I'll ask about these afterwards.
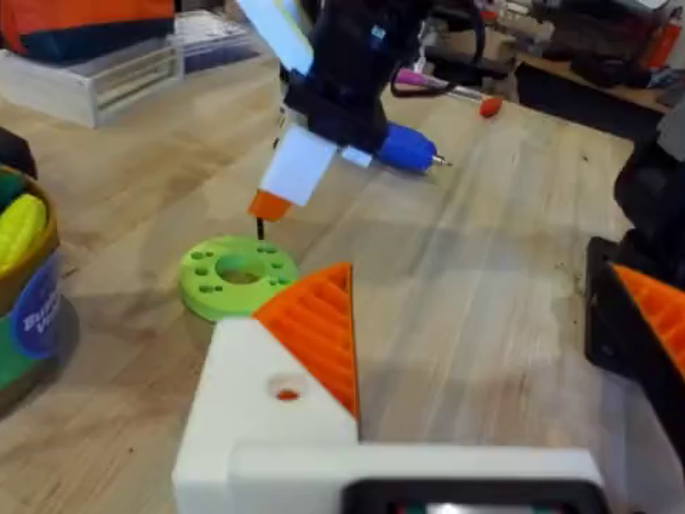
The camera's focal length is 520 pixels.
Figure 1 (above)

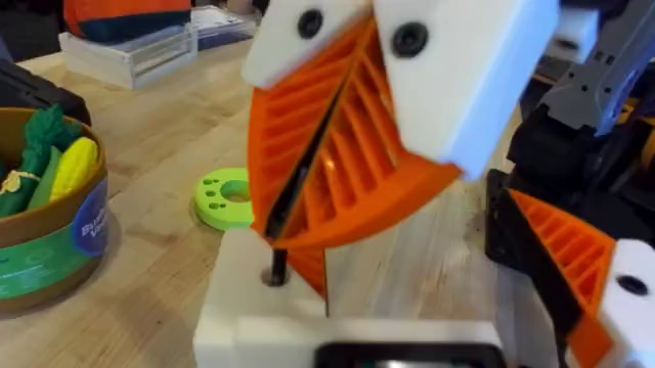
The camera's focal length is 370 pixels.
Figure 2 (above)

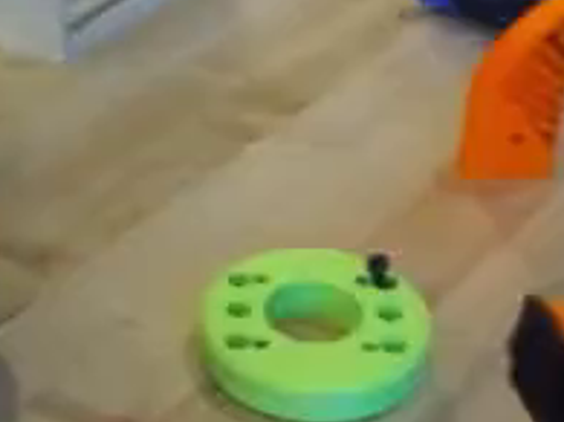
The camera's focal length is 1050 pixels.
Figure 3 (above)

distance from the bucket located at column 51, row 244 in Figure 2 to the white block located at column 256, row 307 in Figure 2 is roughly 204 mm
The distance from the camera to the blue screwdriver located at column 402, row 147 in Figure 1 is 594 mm.
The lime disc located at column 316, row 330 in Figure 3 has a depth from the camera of 438 mm.
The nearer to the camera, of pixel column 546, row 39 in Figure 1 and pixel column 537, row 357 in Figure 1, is pixel column 537, row 357 in Figure 1.
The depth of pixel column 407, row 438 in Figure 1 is 325 mm.
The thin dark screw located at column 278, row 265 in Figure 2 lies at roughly 130 mm from the camera.
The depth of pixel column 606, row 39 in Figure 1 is 1783 mm.
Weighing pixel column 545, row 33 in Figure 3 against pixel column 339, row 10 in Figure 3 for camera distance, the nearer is pixel column 545, row 33 in Figure 3.
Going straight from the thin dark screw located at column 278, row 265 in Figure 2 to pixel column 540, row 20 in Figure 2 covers 109 mm.
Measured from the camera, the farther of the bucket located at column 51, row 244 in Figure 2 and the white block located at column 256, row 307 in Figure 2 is the bucket.
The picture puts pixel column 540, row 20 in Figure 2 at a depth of 104 mm.
